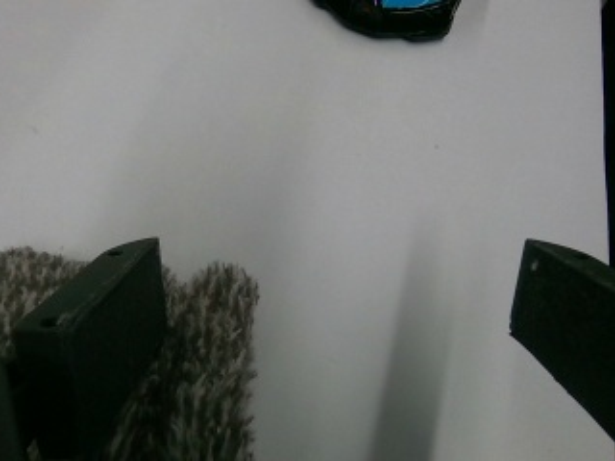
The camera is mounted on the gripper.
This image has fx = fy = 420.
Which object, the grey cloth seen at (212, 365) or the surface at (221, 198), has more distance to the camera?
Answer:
Looks like the surface at (221, 198).
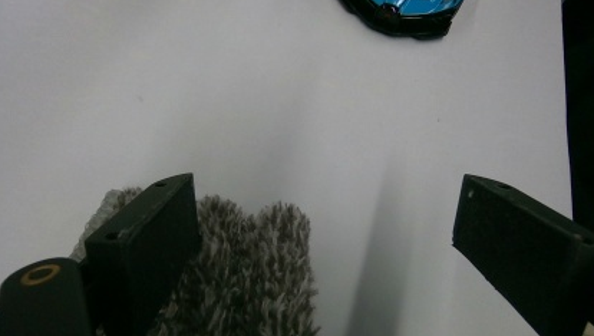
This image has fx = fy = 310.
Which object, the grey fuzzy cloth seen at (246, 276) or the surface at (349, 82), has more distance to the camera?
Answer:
Looks like the surface at (349, 82).
